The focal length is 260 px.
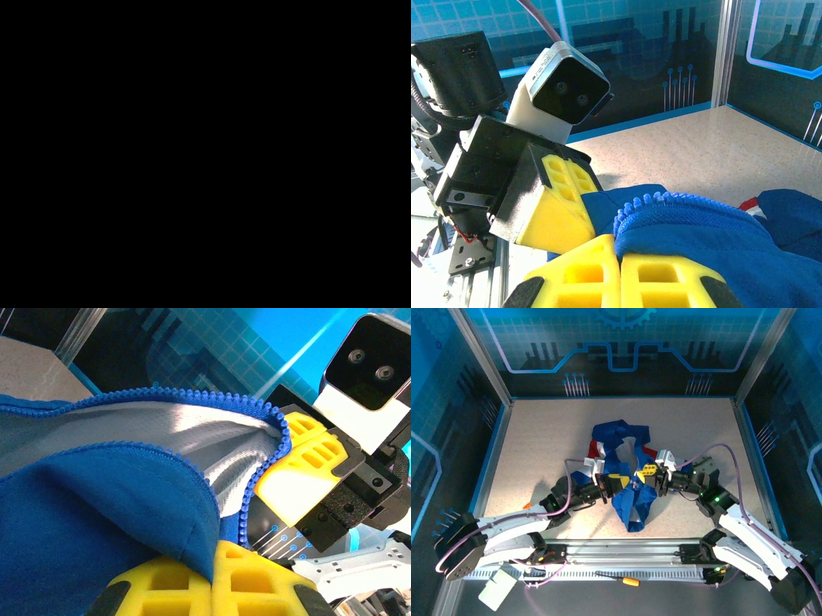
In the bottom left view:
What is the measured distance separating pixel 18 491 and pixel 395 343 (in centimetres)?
18.8

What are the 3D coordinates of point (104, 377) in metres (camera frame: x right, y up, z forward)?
(-0.297, 0.252, 0.757)

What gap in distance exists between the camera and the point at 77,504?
8.8 centimetres

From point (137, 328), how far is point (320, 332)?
0.47 m

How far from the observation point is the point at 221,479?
10.7cm

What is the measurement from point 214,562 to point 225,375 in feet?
2.14

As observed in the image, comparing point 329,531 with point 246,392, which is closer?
point 329,531

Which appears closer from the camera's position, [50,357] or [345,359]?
[345,359]

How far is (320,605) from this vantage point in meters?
0.06

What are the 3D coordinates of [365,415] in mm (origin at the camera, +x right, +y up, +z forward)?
(100, 29, 157)

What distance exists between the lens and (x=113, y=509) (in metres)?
0.08

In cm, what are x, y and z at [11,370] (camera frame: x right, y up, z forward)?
(-39.0, 18.5, 51.3)

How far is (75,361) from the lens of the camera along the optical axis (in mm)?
769

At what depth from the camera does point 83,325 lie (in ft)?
2.34

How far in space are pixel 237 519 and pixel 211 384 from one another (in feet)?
2.03

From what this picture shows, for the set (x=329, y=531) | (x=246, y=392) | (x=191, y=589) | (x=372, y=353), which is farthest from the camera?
(x=246, y=392)

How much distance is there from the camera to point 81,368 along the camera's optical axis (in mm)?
768

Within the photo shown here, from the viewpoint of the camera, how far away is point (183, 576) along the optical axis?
71mm

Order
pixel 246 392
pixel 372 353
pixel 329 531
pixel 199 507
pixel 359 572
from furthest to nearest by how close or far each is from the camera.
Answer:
pixel 246 392
pixel 359 572
pixel 329 531
pixel 372 353
pixel 199 507

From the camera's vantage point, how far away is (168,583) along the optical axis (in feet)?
0.24

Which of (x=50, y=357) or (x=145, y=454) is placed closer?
(x=145, y=454)

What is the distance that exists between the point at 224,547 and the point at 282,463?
0.05 meters

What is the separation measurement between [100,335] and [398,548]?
2.804ft
